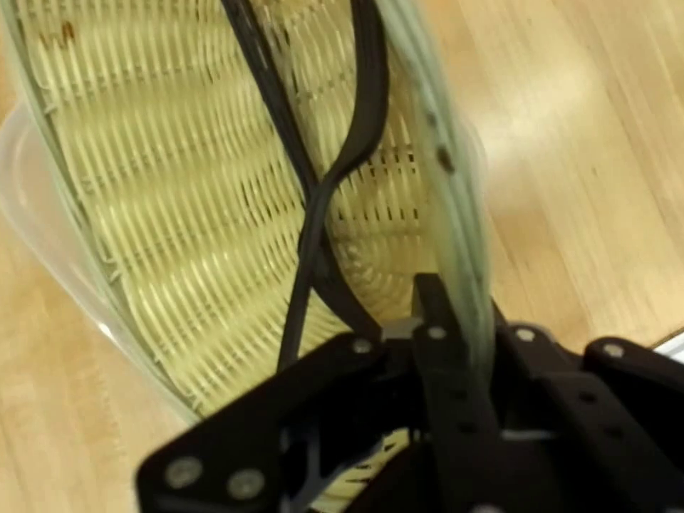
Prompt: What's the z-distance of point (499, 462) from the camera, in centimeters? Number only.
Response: 7.7

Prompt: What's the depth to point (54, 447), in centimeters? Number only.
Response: 36.2

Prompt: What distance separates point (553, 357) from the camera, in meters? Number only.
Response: 0.116

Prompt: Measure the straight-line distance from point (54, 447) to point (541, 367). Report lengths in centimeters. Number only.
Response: 36.3

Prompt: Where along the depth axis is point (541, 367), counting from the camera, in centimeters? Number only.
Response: 11.0

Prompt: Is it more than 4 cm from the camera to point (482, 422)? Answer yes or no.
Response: Yes

